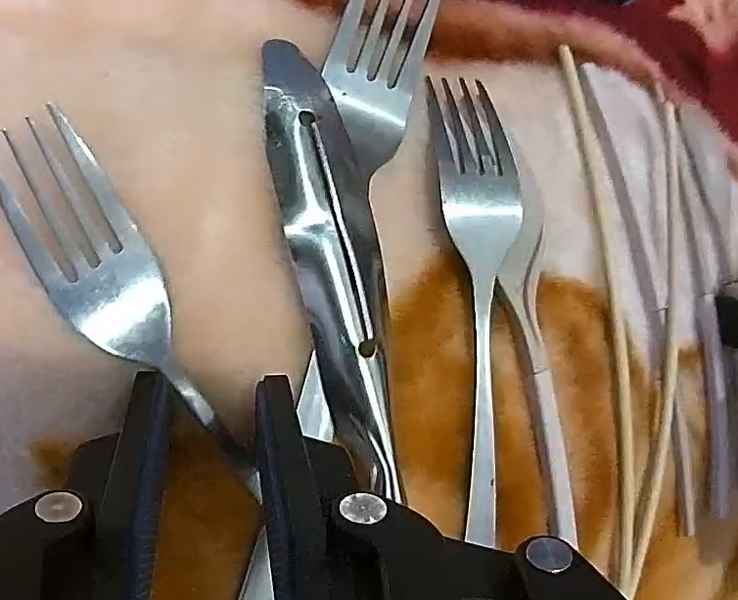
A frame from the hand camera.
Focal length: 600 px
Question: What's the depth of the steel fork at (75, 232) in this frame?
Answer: 11.3 centimetres from the camera.

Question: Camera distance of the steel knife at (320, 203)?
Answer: Looks like 13.6 centimetres.

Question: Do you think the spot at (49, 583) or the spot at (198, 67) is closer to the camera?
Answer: The spot at (49, 583), by the look of it.

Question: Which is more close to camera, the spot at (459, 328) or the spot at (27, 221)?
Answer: The spot at (27, 221), by the look of it.

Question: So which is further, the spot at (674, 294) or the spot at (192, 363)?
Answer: The spot at (674, 294) lies farther out.

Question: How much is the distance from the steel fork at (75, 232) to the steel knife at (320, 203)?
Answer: I'd say 5.4 centimetres.

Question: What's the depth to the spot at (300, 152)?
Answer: Roughly 13.6 centimetres from the viewpoint.

